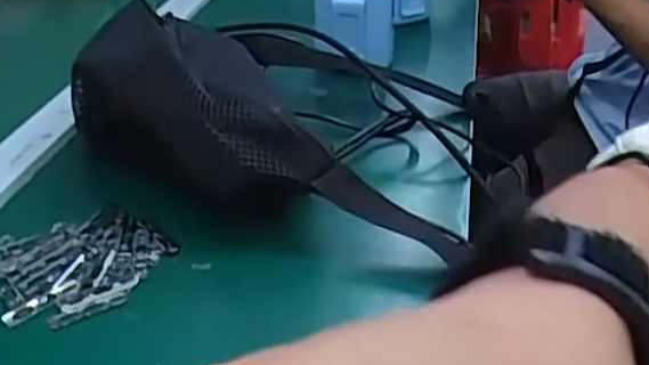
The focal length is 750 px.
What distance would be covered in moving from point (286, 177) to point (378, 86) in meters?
0.14

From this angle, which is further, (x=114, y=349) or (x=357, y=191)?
(x=357, y=191)

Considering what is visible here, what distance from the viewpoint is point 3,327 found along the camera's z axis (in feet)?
1.26

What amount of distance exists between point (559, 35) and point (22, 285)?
6.853ft

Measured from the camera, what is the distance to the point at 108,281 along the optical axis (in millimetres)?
414

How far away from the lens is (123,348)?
14.57 inches

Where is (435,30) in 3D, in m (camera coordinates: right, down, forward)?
(0.118, -0.162, 0.802)

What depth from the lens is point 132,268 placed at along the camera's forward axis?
422 millimetres

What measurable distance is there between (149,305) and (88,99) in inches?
6.89

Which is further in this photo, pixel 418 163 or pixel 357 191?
pixel 418 163

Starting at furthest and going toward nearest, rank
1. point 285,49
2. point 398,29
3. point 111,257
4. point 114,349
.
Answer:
point 398,29
point 285,49
point 111,257
point 114,349

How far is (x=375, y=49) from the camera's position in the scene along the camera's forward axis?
67.9 cm

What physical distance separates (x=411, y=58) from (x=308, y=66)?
0.765 feet

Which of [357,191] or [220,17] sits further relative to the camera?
[220,17]

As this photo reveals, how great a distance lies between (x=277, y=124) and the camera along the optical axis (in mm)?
431

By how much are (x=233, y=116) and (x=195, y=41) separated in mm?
152

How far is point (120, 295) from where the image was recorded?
40.3 cm

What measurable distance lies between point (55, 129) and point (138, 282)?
0.21 metres

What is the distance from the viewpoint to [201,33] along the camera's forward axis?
561mm

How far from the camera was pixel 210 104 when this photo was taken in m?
0.43

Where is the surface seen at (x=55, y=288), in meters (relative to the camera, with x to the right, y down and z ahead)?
(-0.148, 0.058, 0.408)

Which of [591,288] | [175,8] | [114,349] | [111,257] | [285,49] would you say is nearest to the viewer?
[591,288]

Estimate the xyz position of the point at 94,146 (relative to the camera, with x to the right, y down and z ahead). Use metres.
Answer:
(-0.164, -0.026, 0.525)
